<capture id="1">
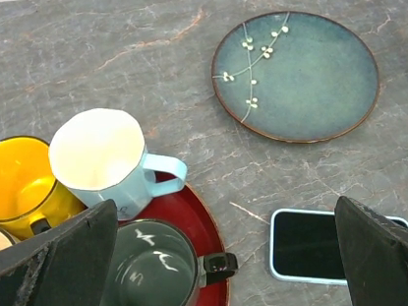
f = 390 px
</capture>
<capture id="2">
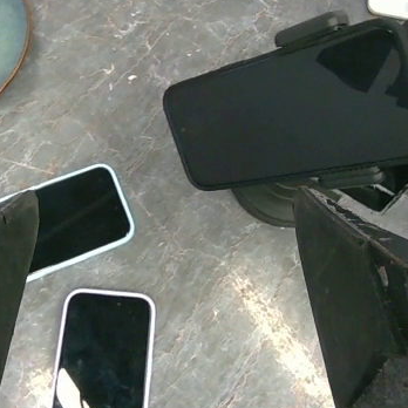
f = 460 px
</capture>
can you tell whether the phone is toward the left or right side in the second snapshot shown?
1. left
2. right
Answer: 1. left
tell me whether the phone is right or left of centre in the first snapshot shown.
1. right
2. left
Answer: 1. right
